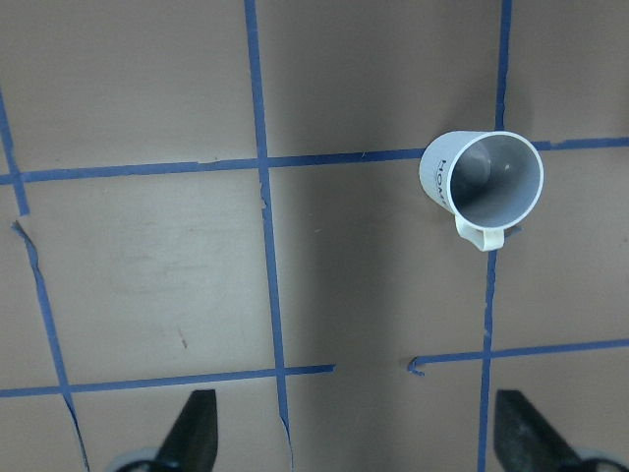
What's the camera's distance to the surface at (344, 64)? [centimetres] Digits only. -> 43.5
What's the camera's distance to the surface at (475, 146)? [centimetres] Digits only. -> 45.9
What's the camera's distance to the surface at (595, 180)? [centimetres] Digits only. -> 48.2
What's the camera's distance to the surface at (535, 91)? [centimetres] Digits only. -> 45.3
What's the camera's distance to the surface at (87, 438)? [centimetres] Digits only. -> 52.7
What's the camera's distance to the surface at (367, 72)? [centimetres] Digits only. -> 43.8
